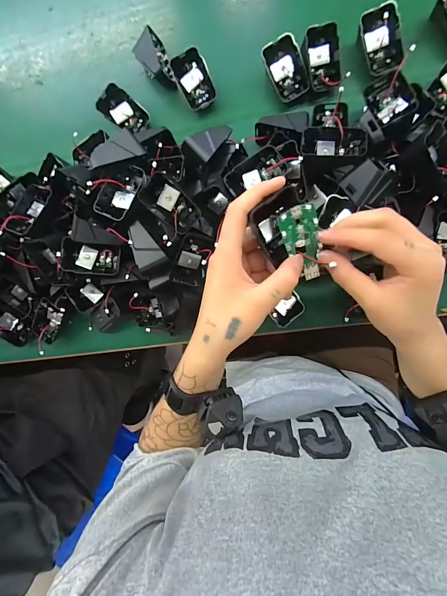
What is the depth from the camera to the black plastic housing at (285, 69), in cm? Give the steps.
Opposite edges: (276, 39), (296, 100)
True span across the line of sight ≈ 8.4 cm
Apparent span = √((296 − 276)² + (100 − 39)²) = 64 px
Focal length ≈ 300 px
Distance = focal length × true span ÷ apparent span = 300 × 8.4 ÷ 64 = 39.4 cm
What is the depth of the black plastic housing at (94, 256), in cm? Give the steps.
Opposite edges: (60, 253), (119, 264)
True span across the line of sight ≈ 7.8 cm
Apparent span = √((119 − 60)² + (264 − 253)²) = 60 px
Distance = focal length × true span ÷ apparent span = 300 × 7.8 ÷ 60 = 39.0 cm
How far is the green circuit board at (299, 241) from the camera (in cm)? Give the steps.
Opposite edges: (293, 206), (313, 279)
True span across the line of sight ≈ 6.4 cm
Apparent span = √((313 − 293)² + (279 − 206)²) = 76 px
Distance = focal length × true span ÷ apparent span = 300 × 6.4 ÷ 76 = 25.3 cm
